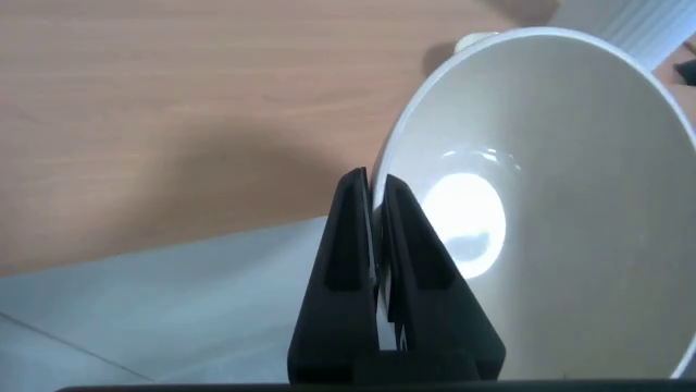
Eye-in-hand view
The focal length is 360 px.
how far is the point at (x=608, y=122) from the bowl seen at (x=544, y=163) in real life Approx. 29 mm
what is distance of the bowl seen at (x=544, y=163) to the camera Approx. 165 mm
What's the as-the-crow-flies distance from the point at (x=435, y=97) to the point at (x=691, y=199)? Approx. 107 mm
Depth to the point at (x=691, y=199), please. Approx. 136 mm
